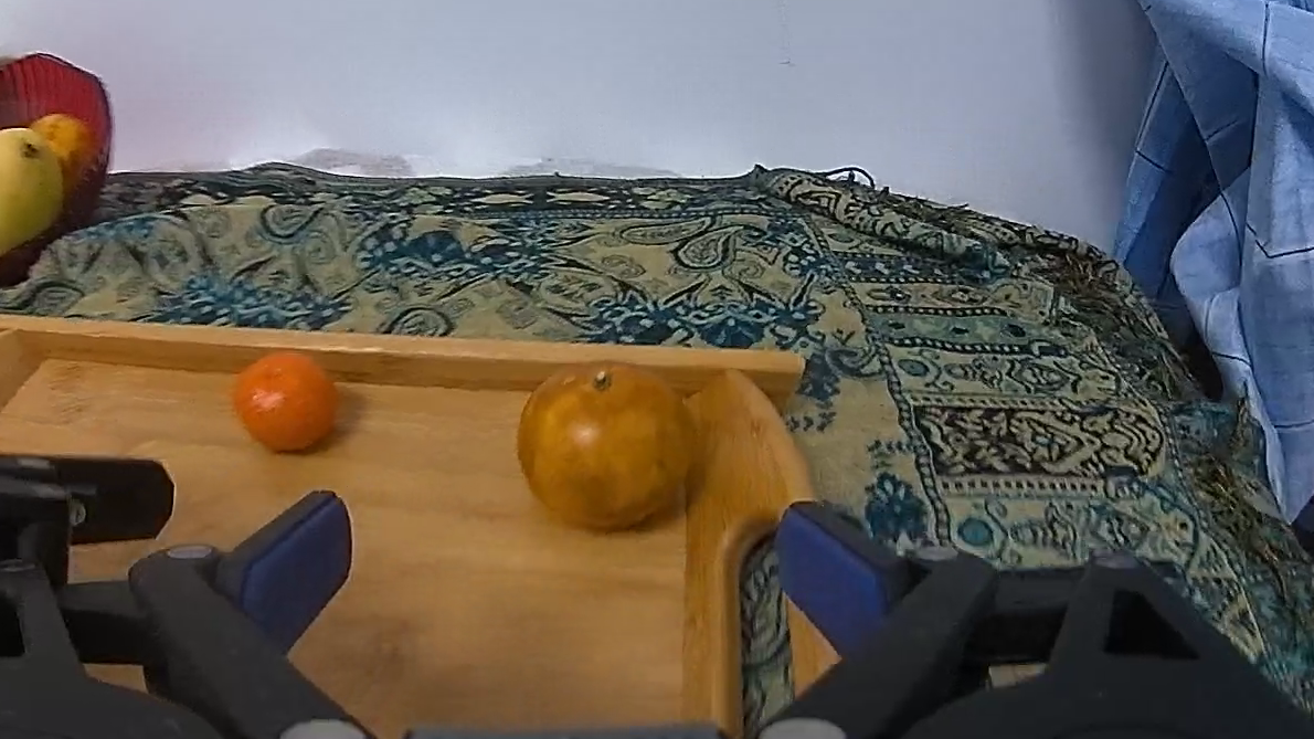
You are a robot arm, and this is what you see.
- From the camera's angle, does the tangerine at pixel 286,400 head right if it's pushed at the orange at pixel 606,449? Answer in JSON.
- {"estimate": "yes"}
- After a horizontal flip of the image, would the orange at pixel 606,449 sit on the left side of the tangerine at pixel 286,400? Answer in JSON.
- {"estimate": "yes"}
